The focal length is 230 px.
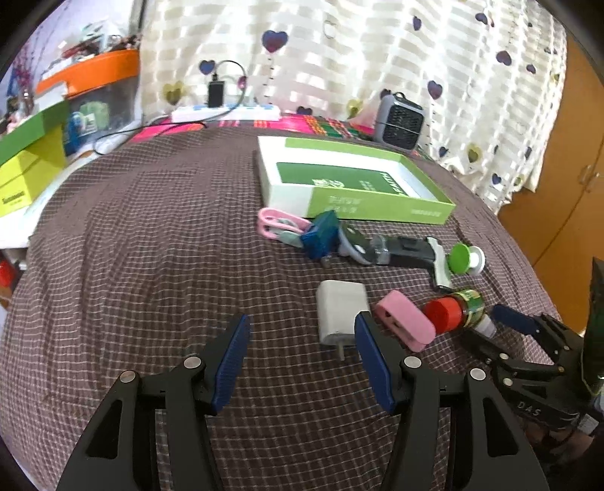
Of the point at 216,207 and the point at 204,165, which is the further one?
the point at 204,165

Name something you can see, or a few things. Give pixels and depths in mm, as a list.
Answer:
- white plastic charger block [340, 315]: 139 mm

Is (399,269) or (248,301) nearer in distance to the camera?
(248,301)

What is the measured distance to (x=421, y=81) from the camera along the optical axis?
1.572 ft

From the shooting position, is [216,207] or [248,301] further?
[216,207]

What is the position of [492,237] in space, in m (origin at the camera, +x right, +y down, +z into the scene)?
(0.327, -0.033, 0.298)

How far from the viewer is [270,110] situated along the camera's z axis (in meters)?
0.45

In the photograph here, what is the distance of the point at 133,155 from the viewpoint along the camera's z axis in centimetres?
24.7

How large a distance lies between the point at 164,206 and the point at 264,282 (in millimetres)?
140

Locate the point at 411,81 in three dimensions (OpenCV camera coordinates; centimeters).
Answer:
(32.2, -51.2, 47.6)

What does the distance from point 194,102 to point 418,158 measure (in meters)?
0.60

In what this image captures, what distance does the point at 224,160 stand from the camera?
0.939 feet

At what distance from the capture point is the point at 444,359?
0.14 m

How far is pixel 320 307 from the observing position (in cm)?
14.9

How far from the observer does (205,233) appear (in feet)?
0.62

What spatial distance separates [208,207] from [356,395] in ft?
0.67

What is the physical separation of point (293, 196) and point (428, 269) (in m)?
0.15

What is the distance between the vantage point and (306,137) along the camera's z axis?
15.84 inches
